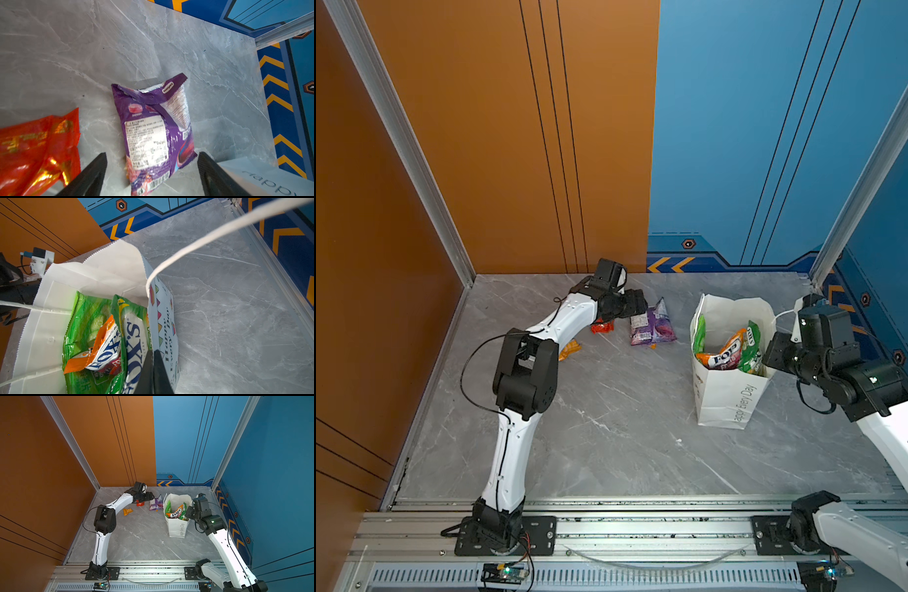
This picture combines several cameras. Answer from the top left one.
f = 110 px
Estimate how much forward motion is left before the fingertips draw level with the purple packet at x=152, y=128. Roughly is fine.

Approximately 2 in.

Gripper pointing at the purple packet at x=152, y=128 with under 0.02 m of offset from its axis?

Yes

